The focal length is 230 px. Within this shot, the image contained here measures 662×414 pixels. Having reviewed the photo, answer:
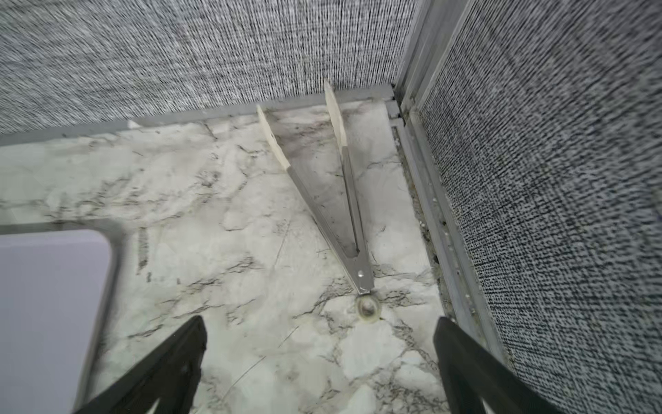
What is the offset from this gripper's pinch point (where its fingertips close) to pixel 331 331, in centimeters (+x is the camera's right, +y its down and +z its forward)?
(1.0, 6.2, 11.7)

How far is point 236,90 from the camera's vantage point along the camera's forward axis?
31.1cm

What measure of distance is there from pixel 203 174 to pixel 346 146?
0.553 ft

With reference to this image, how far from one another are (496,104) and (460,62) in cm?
6.8

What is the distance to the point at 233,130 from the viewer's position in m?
0.291

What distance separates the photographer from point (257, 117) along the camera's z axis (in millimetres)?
297

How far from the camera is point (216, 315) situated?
217mm

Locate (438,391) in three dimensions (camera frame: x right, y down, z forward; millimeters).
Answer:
(98, 151, 193)

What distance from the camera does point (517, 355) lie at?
232 millimetres

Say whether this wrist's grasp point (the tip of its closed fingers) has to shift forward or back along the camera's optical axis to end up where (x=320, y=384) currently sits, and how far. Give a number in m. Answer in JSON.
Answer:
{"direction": "forward", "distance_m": 0.102}

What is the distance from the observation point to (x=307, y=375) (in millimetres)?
199

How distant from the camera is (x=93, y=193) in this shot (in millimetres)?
265

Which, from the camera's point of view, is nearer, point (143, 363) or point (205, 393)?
point (143, 363)

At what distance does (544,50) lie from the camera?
0.171 metres

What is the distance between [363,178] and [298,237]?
0.320 ft

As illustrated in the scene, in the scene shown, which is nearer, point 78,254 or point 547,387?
point 547,387

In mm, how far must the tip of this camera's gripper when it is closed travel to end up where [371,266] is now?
147

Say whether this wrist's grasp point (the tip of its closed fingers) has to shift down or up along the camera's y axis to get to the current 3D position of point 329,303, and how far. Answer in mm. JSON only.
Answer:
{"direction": "down", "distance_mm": 42}

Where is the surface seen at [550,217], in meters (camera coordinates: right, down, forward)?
(0.182, 0.013, 0.183)

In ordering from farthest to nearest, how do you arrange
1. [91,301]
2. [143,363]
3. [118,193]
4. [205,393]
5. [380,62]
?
[380,62] > [118,193] > [91,301] > [205,393] > [143,363]

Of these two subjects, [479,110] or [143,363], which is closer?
[143,363]

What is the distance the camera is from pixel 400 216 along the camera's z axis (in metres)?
0.249

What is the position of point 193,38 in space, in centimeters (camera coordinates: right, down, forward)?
(-13.9, -16.3, 25.1)

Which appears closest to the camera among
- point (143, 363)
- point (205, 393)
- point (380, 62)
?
point (143, 363)

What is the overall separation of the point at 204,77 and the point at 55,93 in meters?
0.175

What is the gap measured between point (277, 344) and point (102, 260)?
7.66 inches
